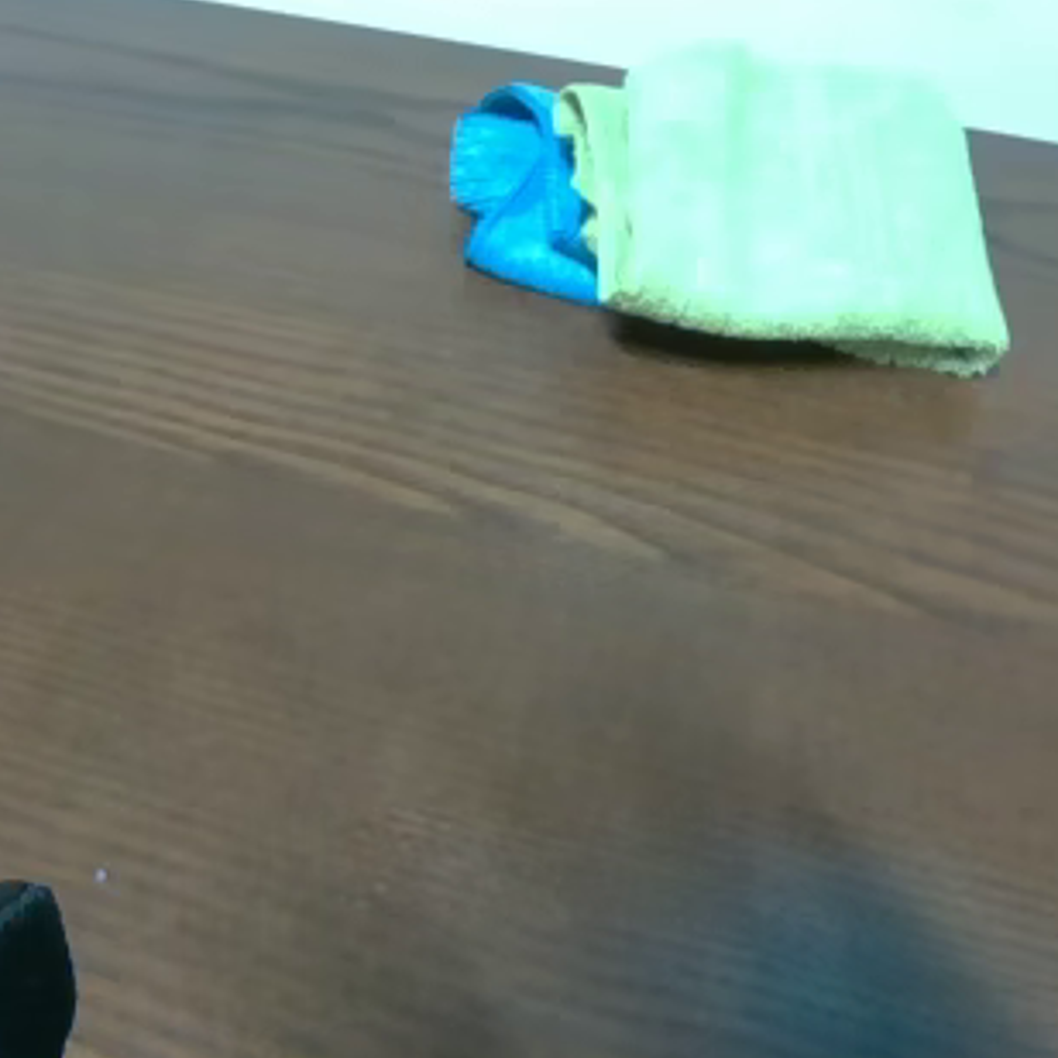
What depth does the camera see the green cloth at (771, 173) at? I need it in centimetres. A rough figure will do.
39 cm
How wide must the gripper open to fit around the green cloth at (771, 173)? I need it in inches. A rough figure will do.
6 in
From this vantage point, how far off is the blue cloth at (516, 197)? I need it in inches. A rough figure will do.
17 in
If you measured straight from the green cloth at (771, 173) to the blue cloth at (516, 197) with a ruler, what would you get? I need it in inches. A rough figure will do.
4 in
